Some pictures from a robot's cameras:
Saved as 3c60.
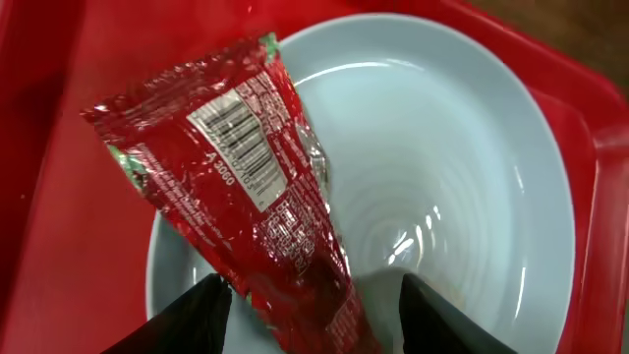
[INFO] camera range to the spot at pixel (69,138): 10.0 centimeters.
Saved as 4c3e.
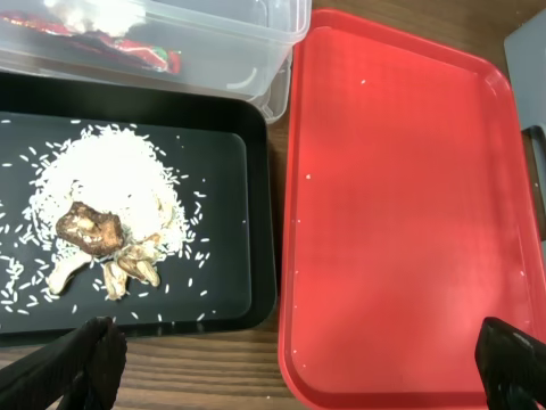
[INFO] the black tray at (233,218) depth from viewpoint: 32.3 centimeters.
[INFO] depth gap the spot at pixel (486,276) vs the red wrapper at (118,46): 7.2 centimeters.
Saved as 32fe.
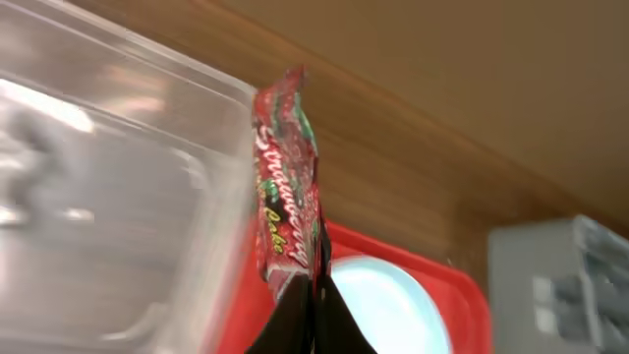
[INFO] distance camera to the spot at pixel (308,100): 35.3 centimeters.
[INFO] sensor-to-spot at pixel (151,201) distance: 24.9 centimeters.
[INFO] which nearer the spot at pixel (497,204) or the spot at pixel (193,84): The spot at pixel (193,84).
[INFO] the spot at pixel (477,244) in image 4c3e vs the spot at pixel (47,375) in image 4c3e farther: The spot at pixel (477,244) in image 4c3e.
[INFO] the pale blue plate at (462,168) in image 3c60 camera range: 15.4 centimeters.
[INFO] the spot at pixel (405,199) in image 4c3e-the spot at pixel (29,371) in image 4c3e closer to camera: The spot at pixel (29,371) in image 4c3e.
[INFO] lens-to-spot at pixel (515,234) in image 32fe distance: 38.2 centimeters.
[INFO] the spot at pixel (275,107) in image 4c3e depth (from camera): 36.2 centimeters.
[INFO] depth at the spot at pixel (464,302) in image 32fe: 36.0 centimeters.
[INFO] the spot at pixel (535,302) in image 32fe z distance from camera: 33.7 centimeters.
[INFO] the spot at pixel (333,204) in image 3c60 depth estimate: 13.1 centimeters.
